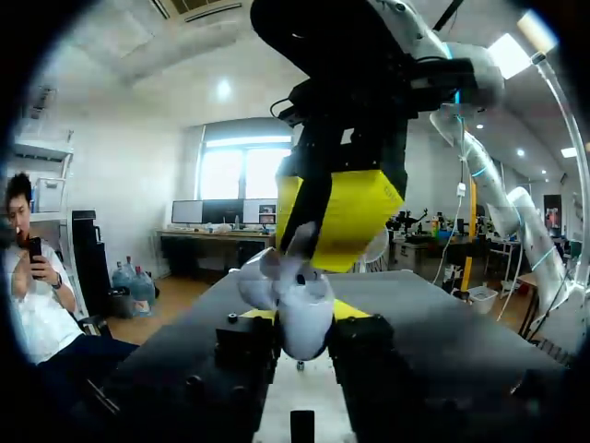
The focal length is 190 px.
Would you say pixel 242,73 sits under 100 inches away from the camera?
Yes
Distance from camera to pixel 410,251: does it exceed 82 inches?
No
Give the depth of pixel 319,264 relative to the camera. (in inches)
2.8
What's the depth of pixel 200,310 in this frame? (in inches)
13.9
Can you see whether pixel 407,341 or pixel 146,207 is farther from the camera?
pixel 146,207
